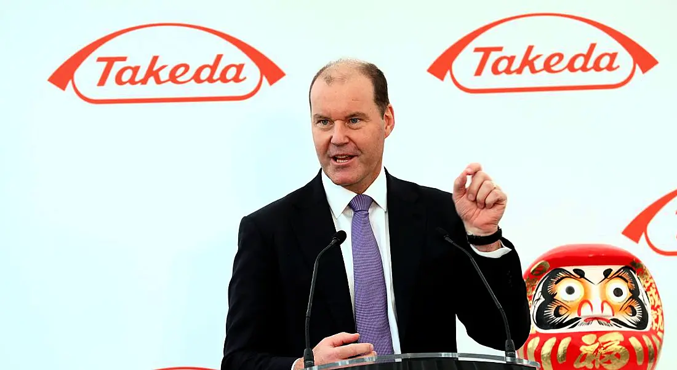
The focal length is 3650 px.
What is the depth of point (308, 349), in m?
6.724
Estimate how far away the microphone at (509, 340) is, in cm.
677.4
